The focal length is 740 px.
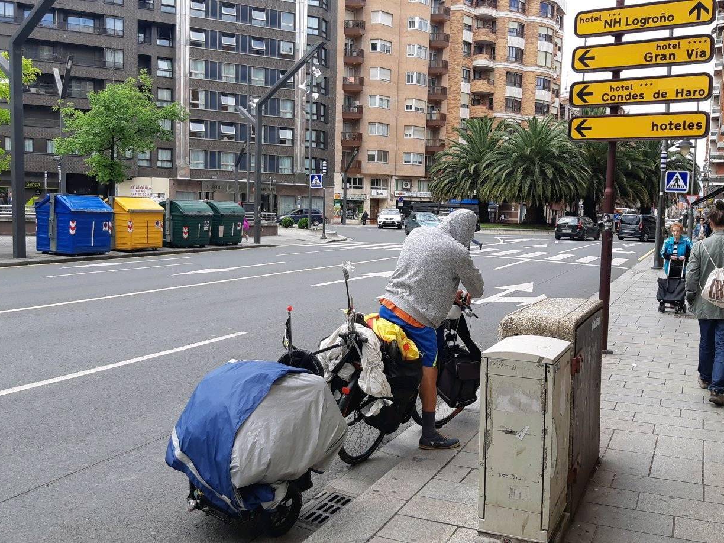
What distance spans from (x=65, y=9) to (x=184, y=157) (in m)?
15.3

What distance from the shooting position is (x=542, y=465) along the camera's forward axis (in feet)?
11.0

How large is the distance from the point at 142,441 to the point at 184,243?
2122 cm

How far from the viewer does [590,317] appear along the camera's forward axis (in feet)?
13.6

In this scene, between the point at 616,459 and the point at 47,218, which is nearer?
the point at 616,459

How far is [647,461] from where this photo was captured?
4791 mm

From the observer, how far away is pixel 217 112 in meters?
68.3

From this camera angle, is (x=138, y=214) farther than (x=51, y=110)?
No

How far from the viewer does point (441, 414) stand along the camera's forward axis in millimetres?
5642

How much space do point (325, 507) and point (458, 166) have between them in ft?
205

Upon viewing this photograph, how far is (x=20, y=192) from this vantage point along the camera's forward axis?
18865mm

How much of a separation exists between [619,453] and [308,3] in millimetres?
73217

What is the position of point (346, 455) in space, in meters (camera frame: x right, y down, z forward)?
(-0.10, 1.21, 4.85)

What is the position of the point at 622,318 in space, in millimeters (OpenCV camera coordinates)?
(4152, 749, 11785)

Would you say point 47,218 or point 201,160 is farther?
point 201,160

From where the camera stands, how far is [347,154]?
257ft

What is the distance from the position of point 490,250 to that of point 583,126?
21682mm

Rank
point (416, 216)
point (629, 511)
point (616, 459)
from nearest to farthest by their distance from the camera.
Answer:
1. point (629, 511)
2. point (616, 459)
3. point (416, 216)

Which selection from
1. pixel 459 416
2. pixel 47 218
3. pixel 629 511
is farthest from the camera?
pixel 47 218

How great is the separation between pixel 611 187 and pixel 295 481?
5.44 metres

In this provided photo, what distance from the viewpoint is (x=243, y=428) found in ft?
11.5

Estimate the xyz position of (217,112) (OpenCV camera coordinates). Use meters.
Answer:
(-13.45, -14.83, 68.26)

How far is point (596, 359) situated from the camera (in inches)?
170
